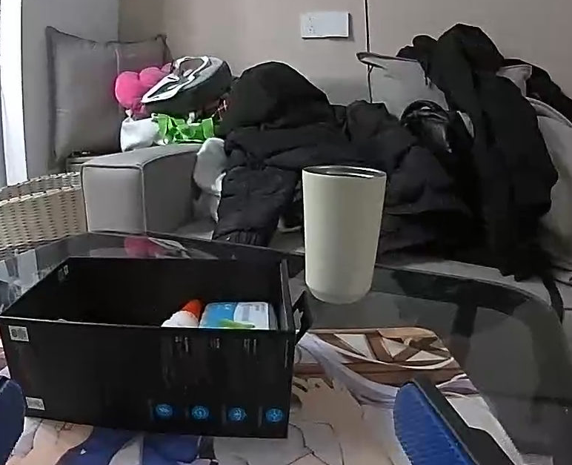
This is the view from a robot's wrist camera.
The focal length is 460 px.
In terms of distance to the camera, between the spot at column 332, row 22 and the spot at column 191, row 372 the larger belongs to the spot at column 332, row 22.
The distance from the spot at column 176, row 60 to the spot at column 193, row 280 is 143.2 centimeters.
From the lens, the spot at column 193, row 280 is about 34.2 centimeters away.
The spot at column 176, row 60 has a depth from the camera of 156.4 centimeters.
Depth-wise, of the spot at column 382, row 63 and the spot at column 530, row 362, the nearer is the spot at column 530, row 362.
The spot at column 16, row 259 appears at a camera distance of 55.5 centimeters.
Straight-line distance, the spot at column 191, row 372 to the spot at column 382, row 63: 111.2 centimeters.
